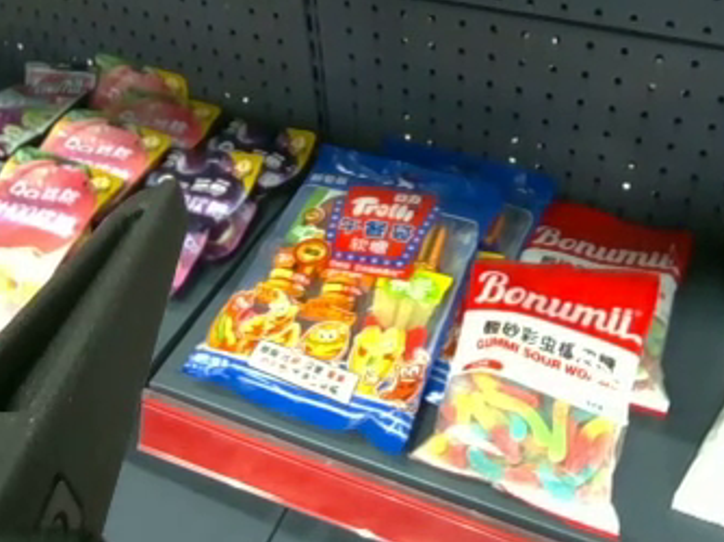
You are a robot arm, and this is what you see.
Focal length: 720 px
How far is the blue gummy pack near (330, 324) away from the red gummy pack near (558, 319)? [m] 0.151 m
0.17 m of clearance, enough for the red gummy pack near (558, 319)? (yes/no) yes
